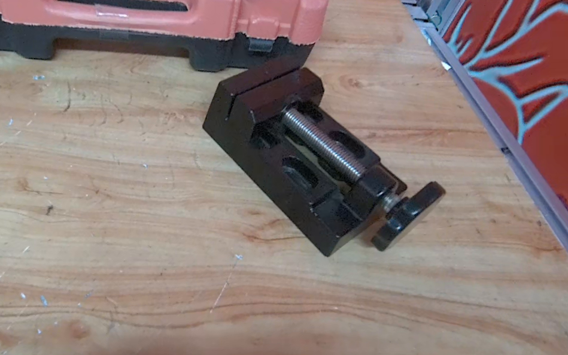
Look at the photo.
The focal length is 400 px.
Q1. i need the depth for pixel 70,329
Use cm.
A1. Approx. 15.5 centimetres.

Q2. Find the depth of pixel 319,269. Use cm.
A2. Approx. 22.1 centimetres.

Q3. Which is nearer in depth, pixel 92,183 or pixel 159,310?
A3. Pixel 159,310.

